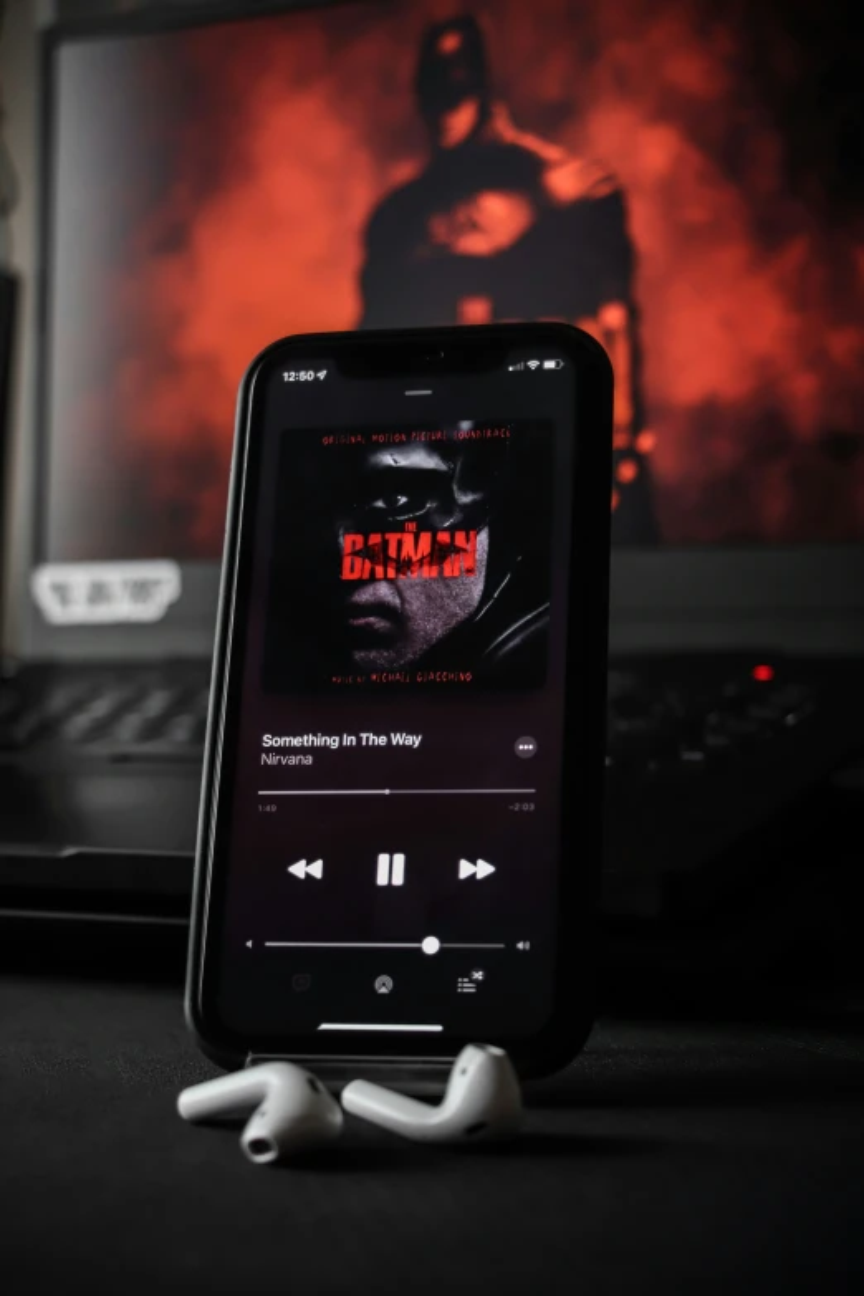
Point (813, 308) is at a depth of 595 mm.
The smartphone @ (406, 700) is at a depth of 422 mm.
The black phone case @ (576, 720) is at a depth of 412 mm.
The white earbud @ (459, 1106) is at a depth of 344 mm.
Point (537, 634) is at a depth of 420 mm.
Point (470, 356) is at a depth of 448 mm.
